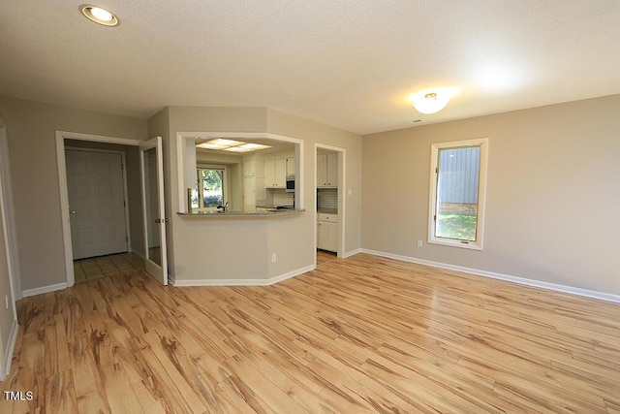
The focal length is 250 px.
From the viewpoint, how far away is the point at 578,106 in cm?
319

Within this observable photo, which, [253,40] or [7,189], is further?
[7,189]

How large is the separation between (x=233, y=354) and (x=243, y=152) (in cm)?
508

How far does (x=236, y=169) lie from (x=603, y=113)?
7052 millimetres

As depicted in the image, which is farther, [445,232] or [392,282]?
[445,232]

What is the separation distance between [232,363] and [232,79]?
2.57 m

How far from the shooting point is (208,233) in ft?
11.5

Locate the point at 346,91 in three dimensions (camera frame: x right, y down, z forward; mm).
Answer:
(409, -1297, 2861)

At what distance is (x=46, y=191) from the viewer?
332 centimetres

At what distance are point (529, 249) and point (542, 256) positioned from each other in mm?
162

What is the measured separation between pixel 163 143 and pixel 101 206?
2829 mm

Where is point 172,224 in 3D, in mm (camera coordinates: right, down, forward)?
(-1861, 237, 3453)

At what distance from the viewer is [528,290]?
11.2 feet

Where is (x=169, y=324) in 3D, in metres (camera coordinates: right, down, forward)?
(-1.41, 1.17, 2.54)

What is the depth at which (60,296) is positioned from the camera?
323 centimetres

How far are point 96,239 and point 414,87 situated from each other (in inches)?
243

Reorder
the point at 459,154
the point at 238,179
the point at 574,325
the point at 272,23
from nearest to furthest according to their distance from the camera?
the point at 272,23 → the point at 574,325 → the point at 459,154 → the point at 238,179

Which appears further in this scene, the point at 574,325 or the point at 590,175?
the point at 590,175

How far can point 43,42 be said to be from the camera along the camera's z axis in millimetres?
1874

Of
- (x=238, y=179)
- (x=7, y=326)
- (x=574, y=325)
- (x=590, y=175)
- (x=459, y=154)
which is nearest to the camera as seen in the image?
(x=7, y=326)

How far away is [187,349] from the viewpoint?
215 cm

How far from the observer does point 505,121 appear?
3.69m

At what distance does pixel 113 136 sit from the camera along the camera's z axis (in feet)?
12.3
